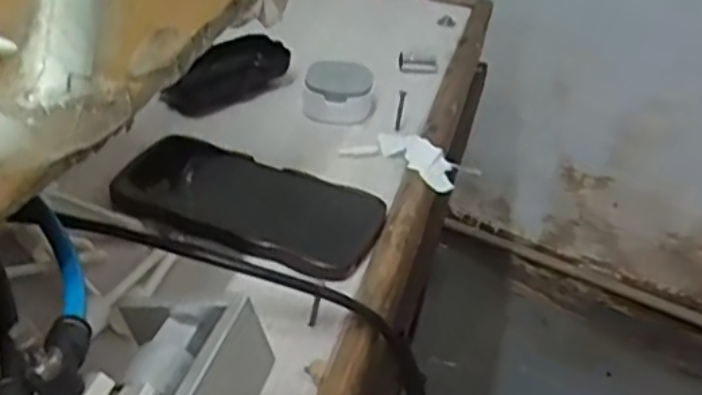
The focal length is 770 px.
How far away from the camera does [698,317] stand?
4.719 feet

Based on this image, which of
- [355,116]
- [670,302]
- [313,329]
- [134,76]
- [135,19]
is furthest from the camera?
[670,302]

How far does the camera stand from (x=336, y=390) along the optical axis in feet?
1.25

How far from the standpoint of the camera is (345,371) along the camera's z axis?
39.0 centimetres

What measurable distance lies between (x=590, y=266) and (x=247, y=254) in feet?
3.90

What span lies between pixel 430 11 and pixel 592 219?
0.80m

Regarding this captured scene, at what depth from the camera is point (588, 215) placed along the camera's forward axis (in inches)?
58.33

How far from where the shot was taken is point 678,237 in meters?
1.38

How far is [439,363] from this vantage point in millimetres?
1422

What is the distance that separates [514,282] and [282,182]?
1.21 meters

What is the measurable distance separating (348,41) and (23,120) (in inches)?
22.64

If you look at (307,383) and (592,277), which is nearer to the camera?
(307,383)

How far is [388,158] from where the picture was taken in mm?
568

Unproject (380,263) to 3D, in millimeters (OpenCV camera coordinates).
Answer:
(17, 39, 460)

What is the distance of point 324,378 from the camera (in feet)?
1.27

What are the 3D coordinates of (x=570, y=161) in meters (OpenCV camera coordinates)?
(0.435, -0.072, 1.564)

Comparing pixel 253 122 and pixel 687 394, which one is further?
pixel 687 394

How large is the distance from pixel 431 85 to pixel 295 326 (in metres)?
0.33

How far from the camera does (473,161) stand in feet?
5.19

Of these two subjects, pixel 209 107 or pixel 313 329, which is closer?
pixel 313 329

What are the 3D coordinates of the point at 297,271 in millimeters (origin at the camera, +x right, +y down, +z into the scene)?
(-32, 44, 456)

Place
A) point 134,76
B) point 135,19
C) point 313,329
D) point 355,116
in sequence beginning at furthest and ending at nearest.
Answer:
point 355,116 > point 313,329 > point 135,19 > point 134,76

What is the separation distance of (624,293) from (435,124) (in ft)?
3.39
